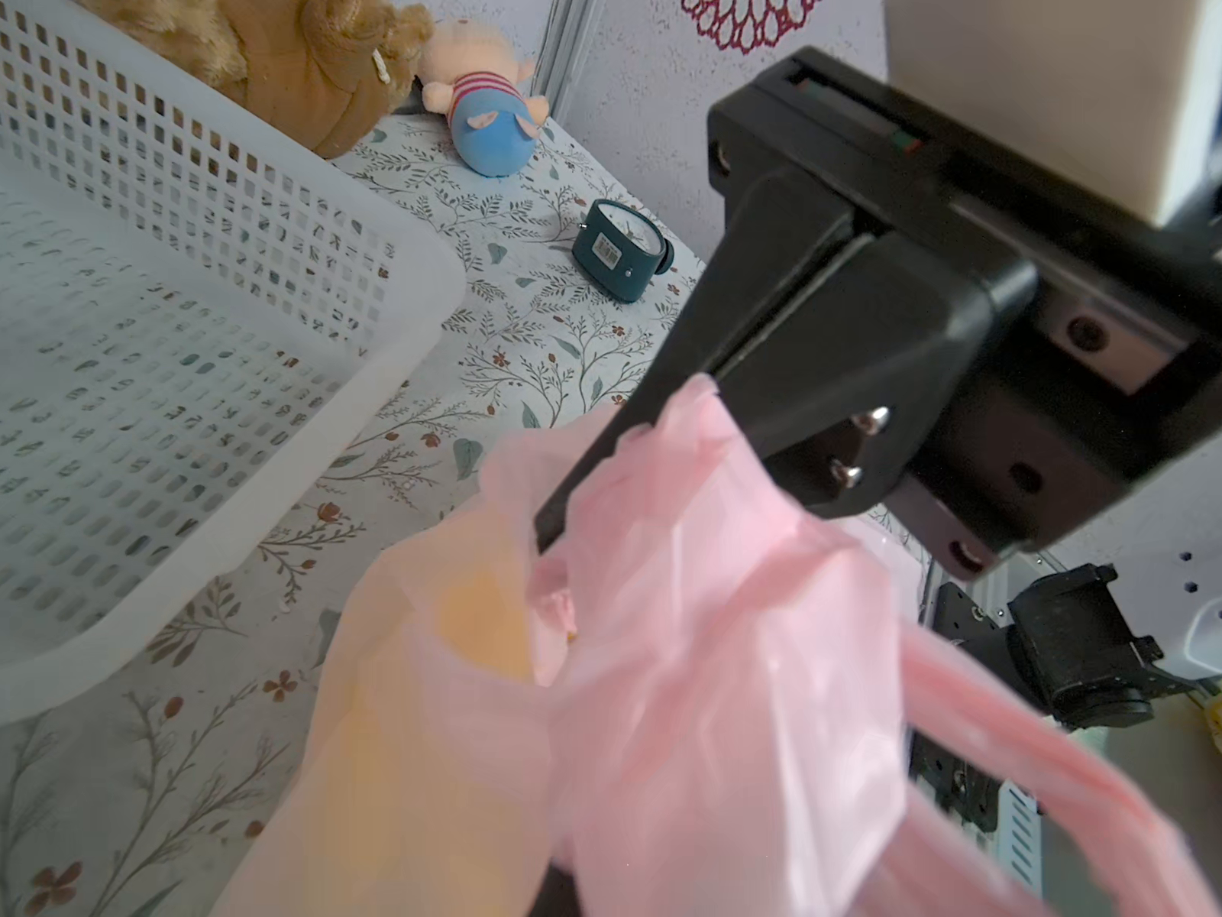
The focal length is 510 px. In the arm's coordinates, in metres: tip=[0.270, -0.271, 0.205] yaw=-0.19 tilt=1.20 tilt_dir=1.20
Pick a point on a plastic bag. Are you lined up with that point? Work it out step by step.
Plastic bag: at (687, 781)
Going straight down, the gripper lands at: (454, 839)
Error right in the image ≈ -0.013 m (as if seen from straight overhead; perspective puts the point's pixel right of the landing spot)
Error up in the image ≈ -0.012 m (as if seen from straight overhead; perspective puts the point's pixel above the landing spot)
Image right, in the arm's axes = (cos(yaw), sin(yaw)) = (cos(-0.19), sin(-0.19)) = (0.982, -0.189)
Image up, in the arm's axes = (-sin(yaw), cos(yaw)) = (0.189, 0.982)
Move = error right * image right + error up * image up = -0.013 * (0.982, -0.189) + (-0.012) * (0.189, 0.982) = (-0.015, -0.009) m
Target = tip + move = (0.270, -0.271) + (-0.015, -0.009) = (0.255, -0.280) m
Length of the move = sqrt((-0.015)^2 + (-0.009)^2) = 0.017 m
Lined up (within 0.02 m)? 0.017 < 0.02, so yes
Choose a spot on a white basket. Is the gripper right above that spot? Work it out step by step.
White basket: at (193, 303)
Going straight down, the gripper lands at: (454, 839)
Error right in the image ≈ -0.214 m
Error up in the image ≈ 0.248 m
Image right, in the arm's axes = (cos(yaw), sin(yaw)) = (cos(-0.19), sin(-0.19)) = (0.982, -0.189)
Image up, in the arm's axes = (-sin(yaw), cos(yaw)) = (0.189, 0.982)
Move = error right * image right + error up * image up = -0.214 * (0.982, -0.189) + 0.248 * (0.189, 0.982) = (-0.163, 0.284) m
Target = tip + move = (0.270, -0.271) + (-0.163, 0.284) = (0.107, 0.013) m
Length of the move = sqrt((-0.163)^2 + 0.284^2) = 0.327 m
Lined up (within 0.02 m)? 0.327 >= 0.02, so no
